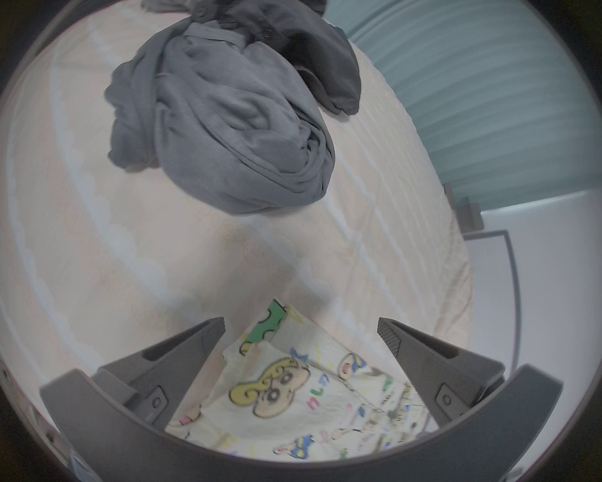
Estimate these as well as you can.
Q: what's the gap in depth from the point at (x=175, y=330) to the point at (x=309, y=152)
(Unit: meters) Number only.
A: 0.030
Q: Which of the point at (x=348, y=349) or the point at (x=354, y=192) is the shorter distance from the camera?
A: point at (x=348, y=349)
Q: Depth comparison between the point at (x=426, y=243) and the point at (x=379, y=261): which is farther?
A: point at (x=426, y=243)
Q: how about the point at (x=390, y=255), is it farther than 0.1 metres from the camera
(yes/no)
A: Yes.
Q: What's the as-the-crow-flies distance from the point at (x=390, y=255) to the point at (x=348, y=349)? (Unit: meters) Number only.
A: 0.155
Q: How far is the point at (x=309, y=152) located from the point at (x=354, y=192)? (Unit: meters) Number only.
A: 0.110
